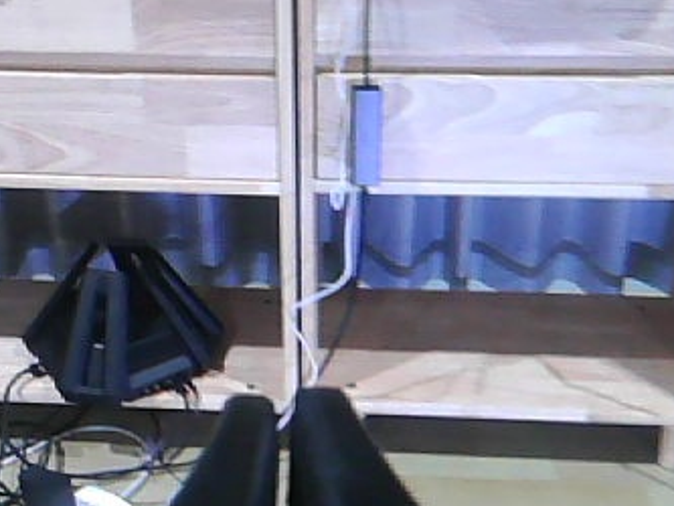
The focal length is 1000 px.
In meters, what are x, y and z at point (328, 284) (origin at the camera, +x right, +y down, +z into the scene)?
(-0.011, 0.044, 1.411)

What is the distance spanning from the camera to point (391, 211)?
1635 mm

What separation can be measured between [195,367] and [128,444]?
0.158 m

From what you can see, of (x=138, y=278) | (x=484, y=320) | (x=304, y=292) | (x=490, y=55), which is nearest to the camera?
(x=490, y=55)

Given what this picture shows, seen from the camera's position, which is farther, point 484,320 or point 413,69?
point 484,320

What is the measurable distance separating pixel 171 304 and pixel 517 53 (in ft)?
1.963

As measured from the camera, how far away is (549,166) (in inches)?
46.57

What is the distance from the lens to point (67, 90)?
1.149 metres

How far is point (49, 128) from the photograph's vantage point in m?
1.176

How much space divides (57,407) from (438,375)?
0.569 meters

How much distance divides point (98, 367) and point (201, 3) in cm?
53.1

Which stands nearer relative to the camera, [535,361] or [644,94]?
[644,94]

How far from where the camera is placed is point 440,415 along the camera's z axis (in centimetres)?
154.7

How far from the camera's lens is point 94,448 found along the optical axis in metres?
1.440

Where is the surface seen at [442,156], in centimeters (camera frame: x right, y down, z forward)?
(12.4, -11.3, 117.9)

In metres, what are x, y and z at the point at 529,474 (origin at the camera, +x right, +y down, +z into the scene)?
(0.270, 0.311, 1.445)

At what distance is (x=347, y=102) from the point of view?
1.143 metres

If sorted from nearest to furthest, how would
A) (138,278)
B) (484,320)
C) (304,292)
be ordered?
1. (304,292)
2. (138,278)
3. (484,320)

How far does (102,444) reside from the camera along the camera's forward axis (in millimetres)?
1445

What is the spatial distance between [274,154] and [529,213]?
59.0cm

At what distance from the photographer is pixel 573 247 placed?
167.2cm

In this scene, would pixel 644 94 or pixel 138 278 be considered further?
pixel 138 278

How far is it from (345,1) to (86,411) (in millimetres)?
763
